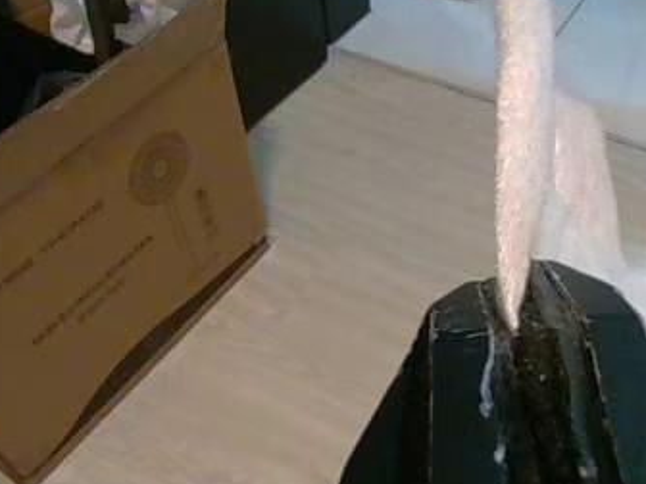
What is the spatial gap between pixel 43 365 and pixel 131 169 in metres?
0.204

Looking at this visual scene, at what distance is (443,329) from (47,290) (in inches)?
28.70

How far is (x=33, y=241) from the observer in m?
0.721

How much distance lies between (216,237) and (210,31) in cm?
25.0

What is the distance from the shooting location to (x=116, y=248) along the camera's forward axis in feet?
2.655

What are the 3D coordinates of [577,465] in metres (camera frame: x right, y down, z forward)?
(0.020, 0.018, 0.061)

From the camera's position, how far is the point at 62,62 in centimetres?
74.6

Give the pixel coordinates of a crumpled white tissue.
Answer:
(523, 154)

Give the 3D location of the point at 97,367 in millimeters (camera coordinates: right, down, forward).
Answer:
(-231, 130, 861)

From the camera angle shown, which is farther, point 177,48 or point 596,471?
point 177,48

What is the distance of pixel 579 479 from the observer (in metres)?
0.060

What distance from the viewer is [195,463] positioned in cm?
85.7

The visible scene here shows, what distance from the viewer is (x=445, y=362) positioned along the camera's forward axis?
7.3 cm

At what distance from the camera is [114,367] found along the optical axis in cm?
88.6

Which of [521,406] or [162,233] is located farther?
[162,233]

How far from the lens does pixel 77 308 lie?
801 millimetres

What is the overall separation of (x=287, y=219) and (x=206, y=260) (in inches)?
6.77

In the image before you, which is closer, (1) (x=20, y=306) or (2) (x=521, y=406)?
(2) (x=521, y=406)
